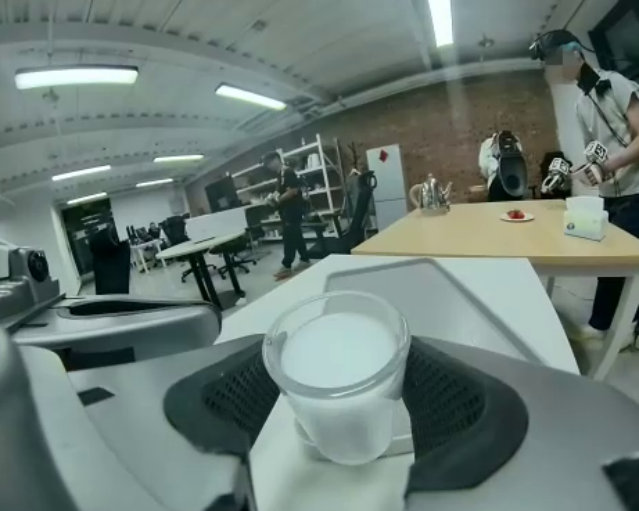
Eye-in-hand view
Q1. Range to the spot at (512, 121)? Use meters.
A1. 1.992 meters

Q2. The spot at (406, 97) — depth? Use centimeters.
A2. 275.2 centimeters

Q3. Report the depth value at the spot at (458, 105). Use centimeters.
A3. 236.8 centimeters

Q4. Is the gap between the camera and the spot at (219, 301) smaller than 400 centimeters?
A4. yes

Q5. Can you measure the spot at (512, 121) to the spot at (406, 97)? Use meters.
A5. 1.759 meters

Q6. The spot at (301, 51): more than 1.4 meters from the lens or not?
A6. yes

